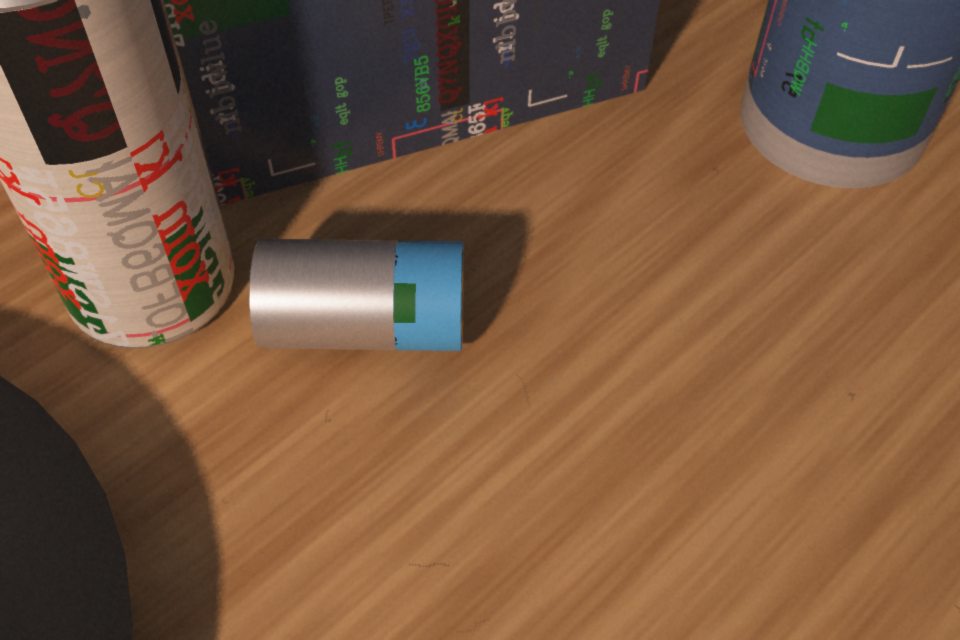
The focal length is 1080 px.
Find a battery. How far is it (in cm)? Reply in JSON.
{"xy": [357, 294], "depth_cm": 30.7}
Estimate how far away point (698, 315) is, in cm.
34.1
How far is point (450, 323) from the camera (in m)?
0.309
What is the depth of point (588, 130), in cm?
38.9
